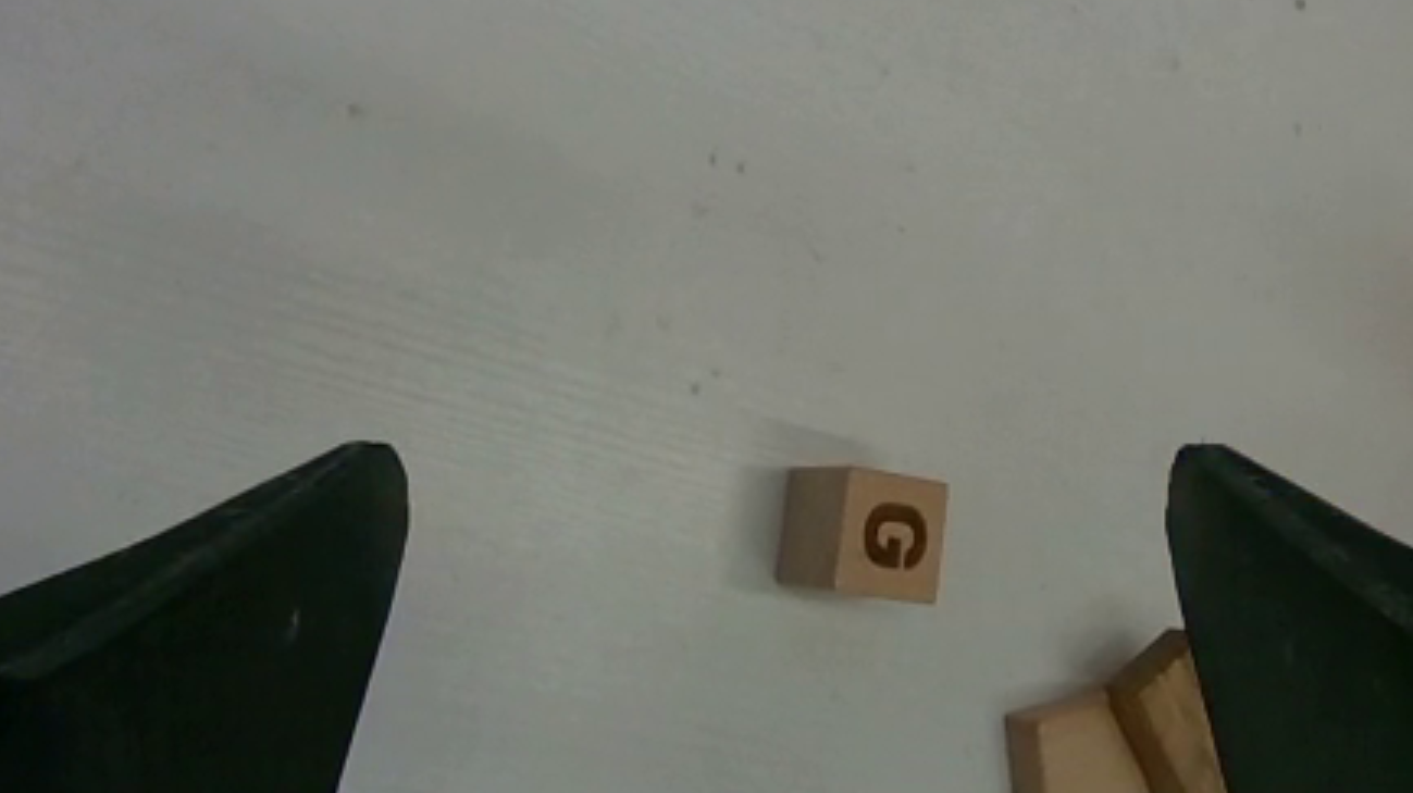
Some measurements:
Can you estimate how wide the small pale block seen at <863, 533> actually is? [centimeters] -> My estimate is 3.9 cm.
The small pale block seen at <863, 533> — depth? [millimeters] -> 307 mm, roughly.
